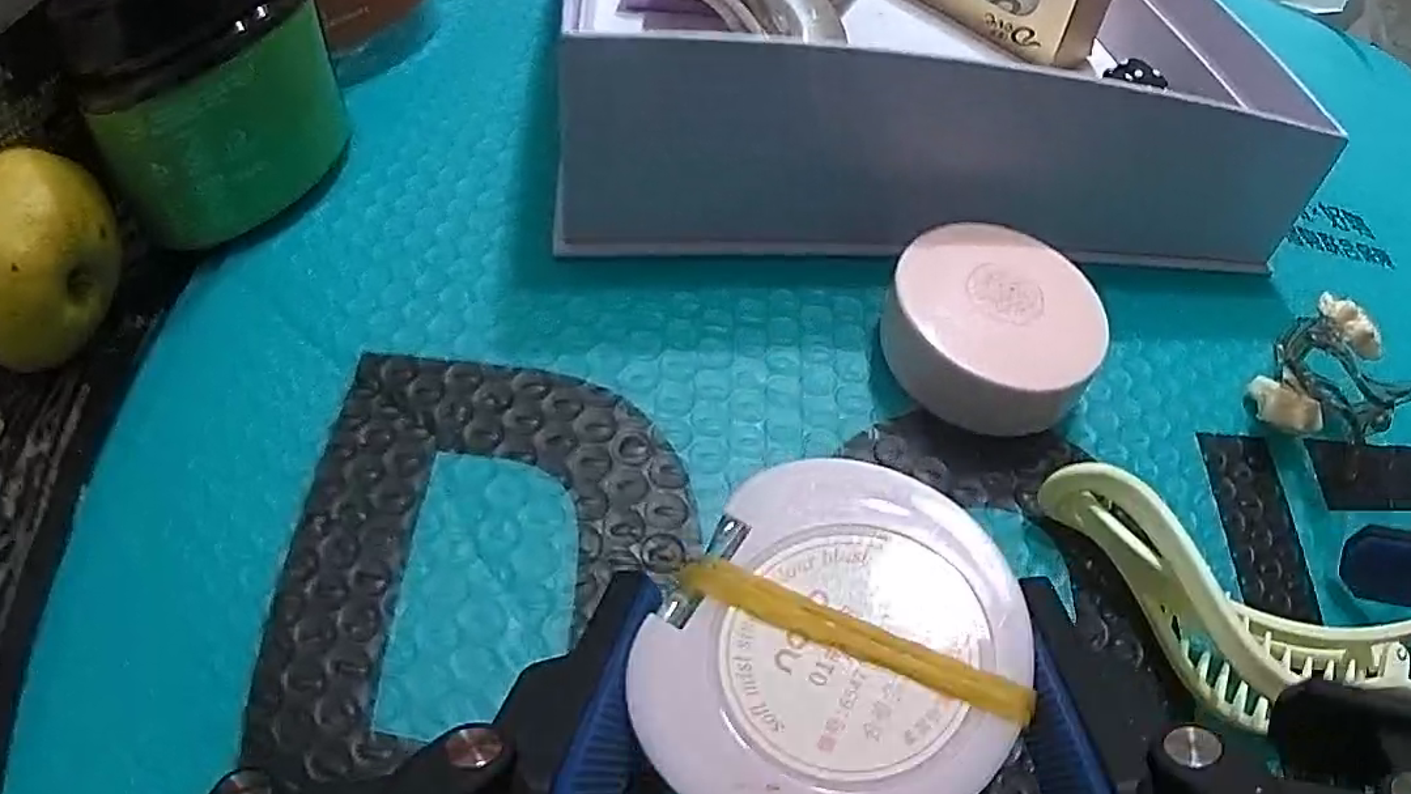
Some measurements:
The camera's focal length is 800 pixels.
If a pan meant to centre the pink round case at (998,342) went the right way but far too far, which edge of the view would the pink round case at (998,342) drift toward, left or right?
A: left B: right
A
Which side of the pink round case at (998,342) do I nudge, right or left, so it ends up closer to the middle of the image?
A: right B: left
A
